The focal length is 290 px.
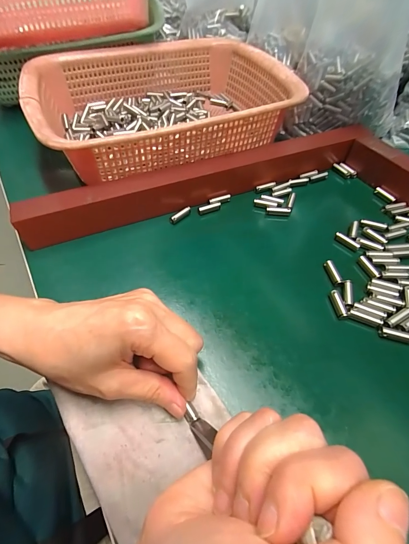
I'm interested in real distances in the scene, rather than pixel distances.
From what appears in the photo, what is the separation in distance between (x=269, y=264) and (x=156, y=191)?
58.3 cm

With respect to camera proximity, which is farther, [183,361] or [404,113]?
[404,113]

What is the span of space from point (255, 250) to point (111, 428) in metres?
0.675

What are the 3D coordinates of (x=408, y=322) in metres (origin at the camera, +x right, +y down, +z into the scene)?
(0.160, 0.039, 0.223)

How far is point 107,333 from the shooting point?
156 millimetres

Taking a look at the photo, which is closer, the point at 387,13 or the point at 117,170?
the point at 117,170

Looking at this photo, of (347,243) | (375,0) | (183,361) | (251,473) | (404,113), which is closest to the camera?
(251,473)

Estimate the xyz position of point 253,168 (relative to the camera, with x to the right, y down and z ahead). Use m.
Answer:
(0.054, -0.114, 0.314)

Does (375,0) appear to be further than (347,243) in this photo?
Yes

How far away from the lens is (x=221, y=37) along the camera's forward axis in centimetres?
41.9

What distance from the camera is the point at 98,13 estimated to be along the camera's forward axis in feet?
1.135

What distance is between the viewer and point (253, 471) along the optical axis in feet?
0.350

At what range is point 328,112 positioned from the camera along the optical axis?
341mm

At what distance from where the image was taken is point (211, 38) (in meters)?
0.410

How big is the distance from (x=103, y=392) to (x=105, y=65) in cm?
41.4

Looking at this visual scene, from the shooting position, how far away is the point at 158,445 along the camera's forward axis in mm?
177

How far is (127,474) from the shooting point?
164 mm

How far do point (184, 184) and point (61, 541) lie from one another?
327mm

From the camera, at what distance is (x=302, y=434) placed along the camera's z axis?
0.366 feet

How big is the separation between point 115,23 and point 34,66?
112mm

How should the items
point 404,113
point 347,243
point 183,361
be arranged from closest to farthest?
point 183,361 → point 347,243 → point 404,113

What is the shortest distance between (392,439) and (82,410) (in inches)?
21.86

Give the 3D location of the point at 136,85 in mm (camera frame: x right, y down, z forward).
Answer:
(-98, -268, 410)
